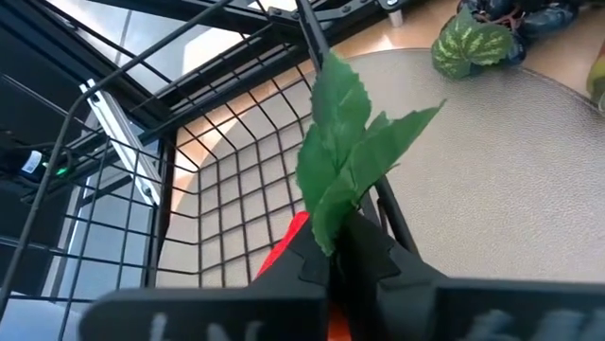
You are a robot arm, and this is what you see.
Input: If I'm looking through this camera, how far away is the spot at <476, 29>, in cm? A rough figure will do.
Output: 20 cm
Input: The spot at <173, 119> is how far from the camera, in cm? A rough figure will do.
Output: 39 cm
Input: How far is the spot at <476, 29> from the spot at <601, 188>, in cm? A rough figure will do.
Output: 12 cm
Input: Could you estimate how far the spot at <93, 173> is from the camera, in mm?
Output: 461 mm
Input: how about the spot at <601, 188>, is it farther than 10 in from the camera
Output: No
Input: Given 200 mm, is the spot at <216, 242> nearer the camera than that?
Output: No
